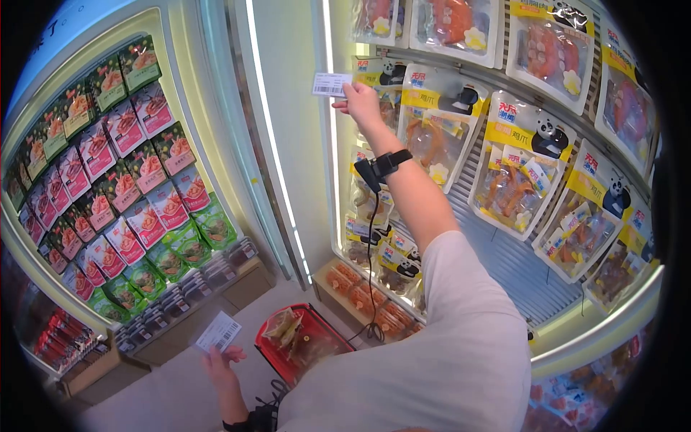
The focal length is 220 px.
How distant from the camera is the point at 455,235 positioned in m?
0.299

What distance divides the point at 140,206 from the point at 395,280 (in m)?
1.329

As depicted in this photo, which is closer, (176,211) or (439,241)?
(439,241)

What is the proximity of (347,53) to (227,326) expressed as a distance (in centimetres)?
81.6

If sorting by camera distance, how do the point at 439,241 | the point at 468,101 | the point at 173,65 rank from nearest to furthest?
the point at 439,241
the point at 468,101
the point at 173,65

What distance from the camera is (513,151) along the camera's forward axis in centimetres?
34.3

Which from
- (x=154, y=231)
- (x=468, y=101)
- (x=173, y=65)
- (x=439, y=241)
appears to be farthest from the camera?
(x=154, y=231)

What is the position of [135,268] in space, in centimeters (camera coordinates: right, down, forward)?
(-120.7, 34.7, 92.1)

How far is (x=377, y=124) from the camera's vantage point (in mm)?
382

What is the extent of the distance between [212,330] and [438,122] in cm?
64.0

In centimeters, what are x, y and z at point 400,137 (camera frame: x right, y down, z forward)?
(18.5, -20.4, 56.6)

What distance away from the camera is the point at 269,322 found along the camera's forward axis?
38.84 inches

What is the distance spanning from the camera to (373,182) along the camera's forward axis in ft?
1.405

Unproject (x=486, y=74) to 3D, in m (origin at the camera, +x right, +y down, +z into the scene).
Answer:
(0.382, -0.341, 0.369)

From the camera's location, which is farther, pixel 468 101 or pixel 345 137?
pixel 345 137

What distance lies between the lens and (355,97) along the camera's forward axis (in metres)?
0.384

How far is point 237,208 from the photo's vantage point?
152.8cm

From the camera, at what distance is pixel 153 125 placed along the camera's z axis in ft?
2.289

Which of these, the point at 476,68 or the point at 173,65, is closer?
the point at 476,68

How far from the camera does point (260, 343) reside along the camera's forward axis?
39.41 inches

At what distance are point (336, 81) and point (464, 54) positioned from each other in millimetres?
279

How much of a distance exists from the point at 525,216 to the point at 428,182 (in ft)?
0.893

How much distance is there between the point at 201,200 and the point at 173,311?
778 millimetres
